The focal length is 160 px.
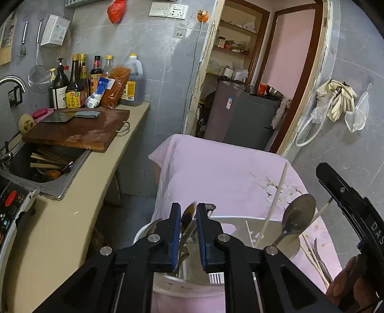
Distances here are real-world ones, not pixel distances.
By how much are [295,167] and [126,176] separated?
4.039 ft

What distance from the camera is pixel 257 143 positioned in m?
1.396

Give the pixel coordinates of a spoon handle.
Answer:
(189, 215)

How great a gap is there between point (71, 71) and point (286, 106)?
1477 millimetres

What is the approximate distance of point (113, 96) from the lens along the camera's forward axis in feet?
1.906

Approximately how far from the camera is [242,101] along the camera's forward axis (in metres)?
1.137

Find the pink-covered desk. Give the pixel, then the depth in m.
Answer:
(216, 173), 0.409 m

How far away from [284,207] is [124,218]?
1.028 metres

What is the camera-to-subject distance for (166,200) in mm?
322

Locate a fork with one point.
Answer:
(318, 258)

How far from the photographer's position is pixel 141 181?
3.469ft

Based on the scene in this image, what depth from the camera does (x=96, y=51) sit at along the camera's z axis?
54.9cm

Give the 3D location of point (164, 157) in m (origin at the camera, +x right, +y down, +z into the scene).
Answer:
(-0.086, 0.002, 0.486)

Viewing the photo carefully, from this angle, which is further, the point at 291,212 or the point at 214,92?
the point at 214,92

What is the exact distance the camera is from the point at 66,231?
0.588 ft

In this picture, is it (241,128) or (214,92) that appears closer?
(241,128)

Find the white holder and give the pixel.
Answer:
[224, 221]

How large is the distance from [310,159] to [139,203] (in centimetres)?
130.2

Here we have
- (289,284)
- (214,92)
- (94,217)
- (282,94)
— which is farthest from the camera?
(214,92)

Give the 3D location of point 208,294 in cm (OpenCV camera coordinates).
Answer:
(2.6, 19.4, 15.7)

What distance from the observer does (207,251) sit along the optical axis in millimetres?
65
